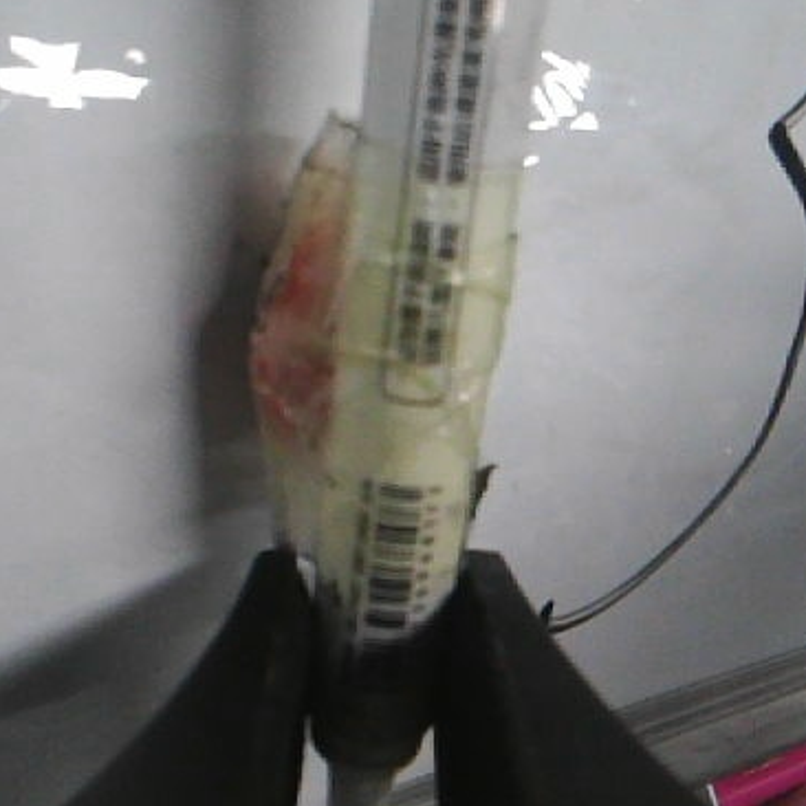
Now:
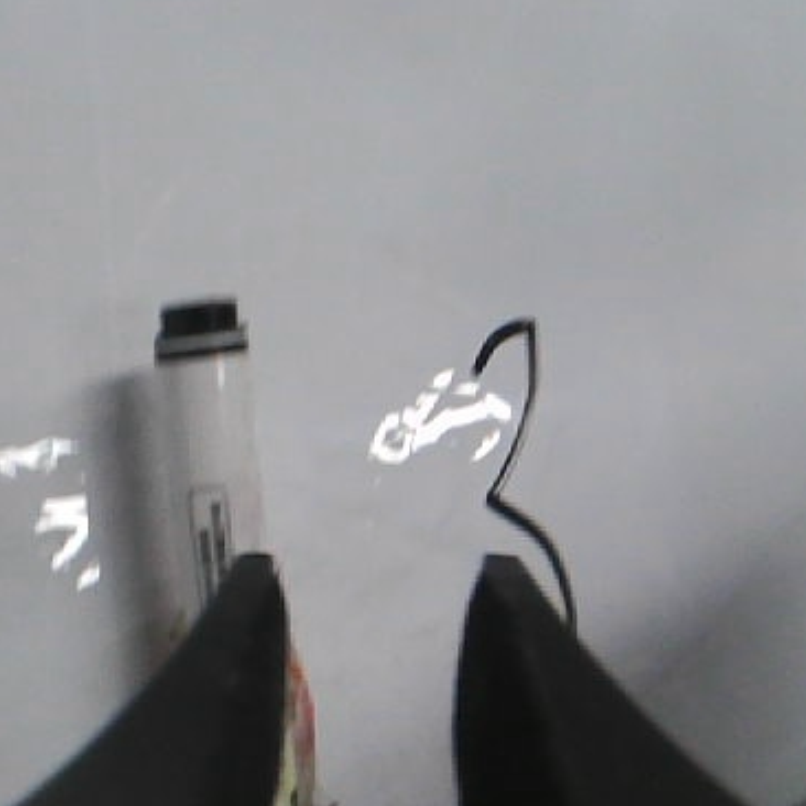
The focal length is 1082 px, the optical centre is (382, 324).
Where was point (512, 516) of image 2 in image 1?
[791, 165]
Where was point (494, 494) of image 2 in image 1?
[783, 126]
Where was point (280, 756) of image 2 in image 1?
on the gripper
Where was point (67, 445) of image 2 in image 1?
out of view
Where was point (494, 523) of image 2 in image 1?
[767, 167]
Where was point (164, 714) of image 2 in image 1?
on the gripper
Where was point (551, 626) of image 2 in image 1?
on the gripper
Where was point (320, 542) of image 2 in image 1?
[549, 113]
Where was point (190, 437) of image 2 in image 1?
out of view
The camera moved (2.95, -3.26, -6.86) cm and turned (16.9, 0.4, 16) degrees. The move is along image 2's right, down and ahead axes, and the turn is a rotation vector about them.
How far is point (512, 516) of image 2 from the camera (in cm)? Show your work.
Match in image 1: (791, 165)
Lens distortion: small
Corrected for the turn = (791, 165) rotated by (-16.9, -0.4, -16) degrees = (762, 378)
Disparity in x = 762 - 512 = 250 px
Pixels from centre = 762 - 382 = 380 px
Depth = (focal length * move right - pixels from centre * move ahead) / disparity = (1082 * 2.95 - 380 * (-6.86)) / 250 = (3191.9 - (-2606.8)) / 250 = 5798.7 / 250 = 23.2 cm
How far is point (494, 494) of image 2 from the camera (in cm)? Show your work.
Match in image 1: (783, 126)
Lens distortion: small
Corrected for the turn = (783, 126) rotated by (-16.9, -0.4, -16) degrees = (741, 345)
Disparity in x = 741 - 494 = 247 px
Pixels from centre = 741 - 382 = 359 px
Depth = (focal length * move right - pixels from centre * move ahead) / disparity = (1082 * 2.95 - 359 * (-6.86)) / 247 = (3191.9 - (-2462.74)) / 247 = 5654.64 / 247 = 22.9 cm
